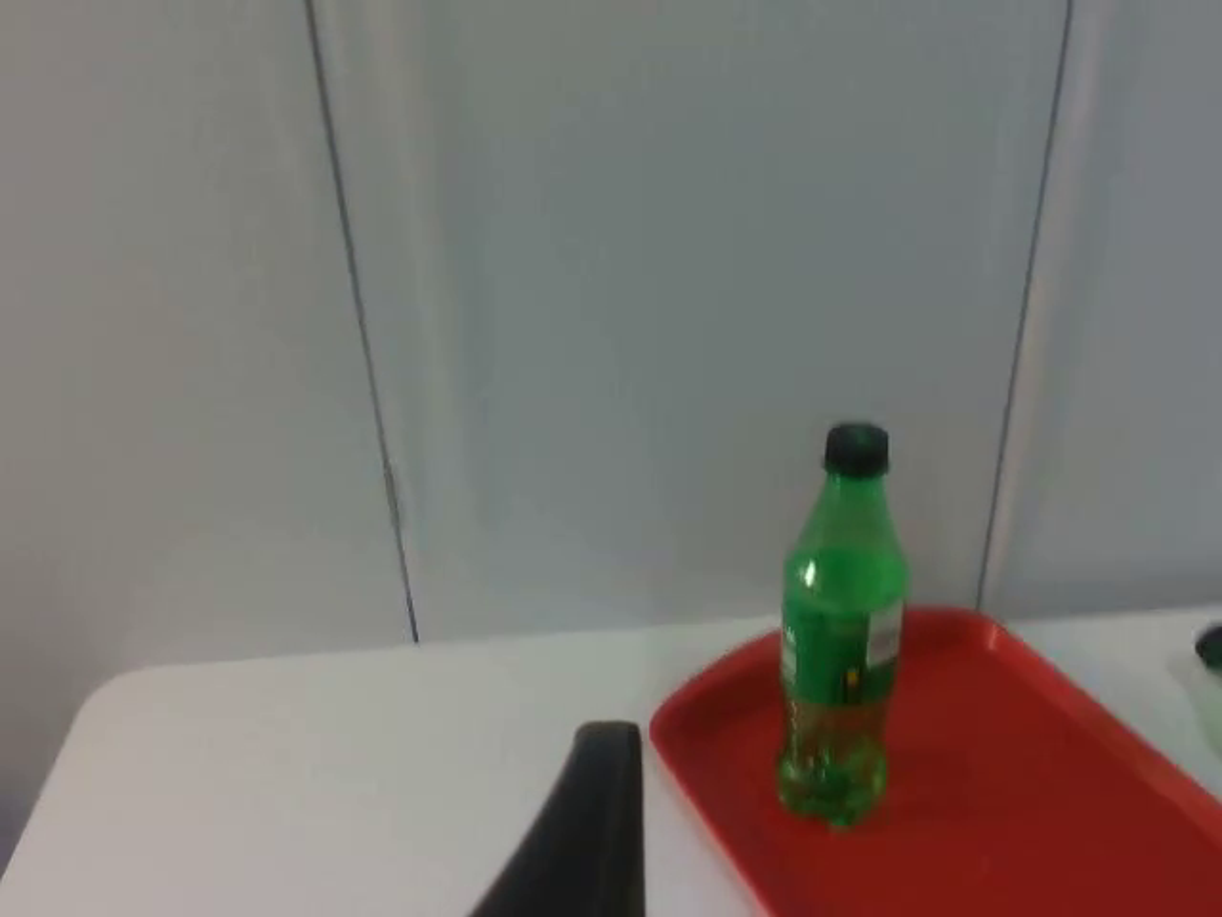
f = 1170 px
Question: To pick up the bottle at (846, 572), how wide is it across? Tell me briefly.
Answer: Best guess: 2.3 inches.

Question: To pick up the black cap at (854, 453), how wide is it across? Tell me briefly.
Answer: Best guess: 1.1 inches.

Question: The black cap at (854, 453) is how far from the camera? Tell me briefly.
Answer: Approximately 20.9 inches.

